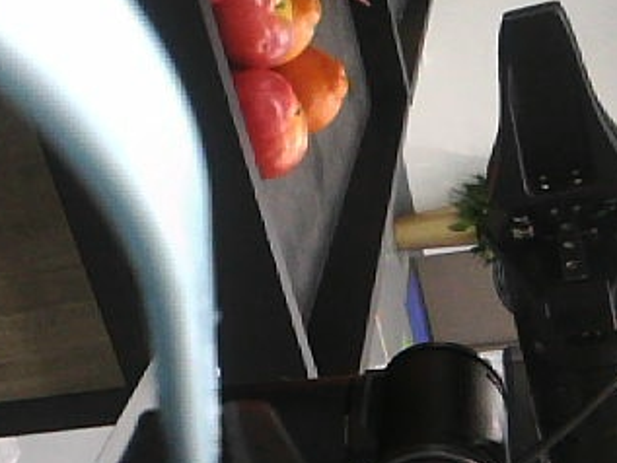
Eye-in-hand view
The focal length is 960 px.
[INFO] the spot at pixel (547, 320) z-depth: 15.7 inches.
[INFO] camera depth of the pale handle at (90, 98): 2.9 inches.
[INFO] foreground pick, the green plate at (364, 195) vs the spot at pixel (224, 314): Can't see any green plate.
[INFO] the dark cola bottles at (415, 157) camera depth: Not in the image.
